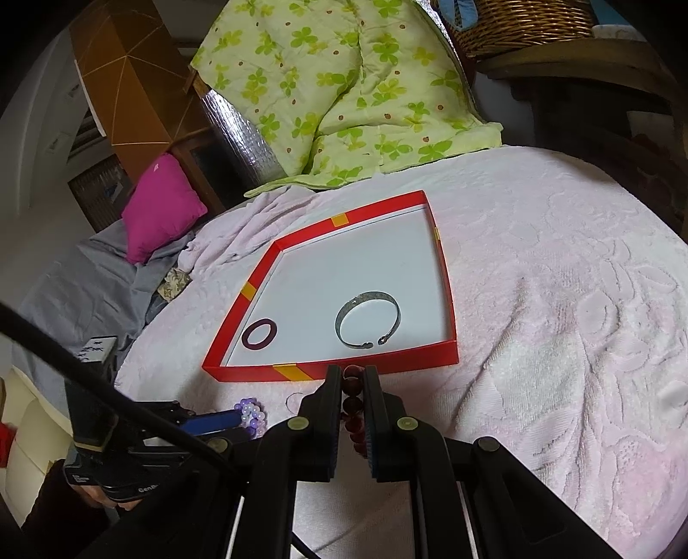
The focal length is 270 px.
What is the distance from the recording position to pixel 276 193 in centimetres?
64.4

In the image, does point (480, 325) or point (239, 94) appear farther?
point (239, 94)

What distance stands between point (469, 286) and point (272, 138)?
930mm

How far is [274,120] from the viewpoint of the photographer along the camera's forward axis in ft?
2.554

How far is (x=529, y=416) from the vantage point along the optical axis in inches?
5.09

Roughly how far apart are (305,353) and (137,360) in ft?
1.720

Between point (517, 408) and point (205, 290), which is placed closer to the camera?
point (517, 408)

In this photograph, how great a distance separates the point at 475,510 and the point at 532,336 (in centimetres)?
16.1

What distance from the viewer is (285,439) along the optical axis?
0.071 metres

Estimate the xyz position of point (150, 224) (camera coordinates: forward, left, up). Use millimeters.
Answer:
(725, 717, 284)

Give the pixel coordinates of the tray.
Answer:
(370,365)

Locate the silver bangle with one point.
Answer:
[368, 318]

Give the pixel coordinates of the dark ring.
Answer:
[259, 334]

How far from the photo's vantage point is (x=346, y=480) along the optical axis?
153mm

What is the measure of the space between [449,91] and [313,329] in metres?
0.835

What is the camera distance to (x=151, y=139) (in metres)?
0.706

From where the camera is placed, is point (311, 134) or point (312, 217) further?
point (311, 134)

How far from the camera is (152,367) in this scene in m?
0.405

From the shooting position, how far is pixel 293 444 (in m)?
0.071

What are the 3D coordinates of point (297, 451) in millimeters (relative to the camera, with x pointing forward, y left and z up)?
(72, 16, -46)
